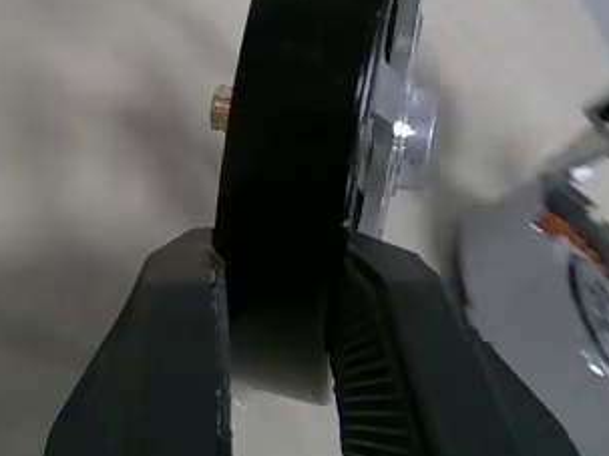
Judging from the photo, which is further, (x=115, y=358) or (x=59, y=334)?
(x=59, y=334)

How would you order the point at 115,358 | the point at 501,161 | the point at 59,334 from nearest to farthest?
the point at 115,358 → the point at 59,334 → the point at 501,161

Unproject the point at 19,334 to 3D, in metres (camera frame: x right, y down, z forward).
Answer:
(-0.038, 0.014, 0.102)

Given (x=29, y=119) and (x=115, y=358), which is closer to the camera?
(x=115, y=358)

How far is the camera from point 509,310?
0.681ft

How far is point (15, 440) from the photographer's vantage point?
0.311 ft

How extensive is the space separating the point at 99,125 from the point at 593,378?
12.9 cm

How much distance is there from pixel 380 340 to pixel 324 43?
0.106 feet

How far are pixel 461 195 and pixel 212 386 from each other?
210 mm

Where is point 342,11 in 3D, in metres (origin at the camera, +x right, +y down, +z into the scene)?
(0.004, -0.024, 0.087)

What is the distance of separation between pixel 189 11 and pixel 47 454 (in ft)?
0.45

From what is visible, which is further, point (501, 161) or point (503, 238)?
point (501, 161)

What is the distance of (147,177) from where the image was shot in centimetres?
14.2

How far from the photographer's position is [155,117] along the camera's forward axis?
0.15m

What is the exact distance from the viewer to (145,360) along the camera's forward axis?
6.9 cm

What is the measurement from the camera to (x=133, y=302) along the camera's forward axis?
0.08m

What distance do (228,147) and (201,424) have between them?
0.113 ft

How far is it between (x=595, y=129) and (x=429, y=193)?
0.05 meters

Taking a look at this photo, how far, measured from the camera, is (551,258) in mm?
209

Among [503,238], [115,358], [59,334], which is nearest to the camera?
[115,358]

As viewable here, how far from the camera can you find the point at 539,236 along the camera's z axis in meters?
0.21

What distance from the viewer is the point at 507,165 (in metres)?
0.32

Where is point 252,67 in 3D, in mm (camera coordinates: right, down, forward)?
(-6, -18, 87)
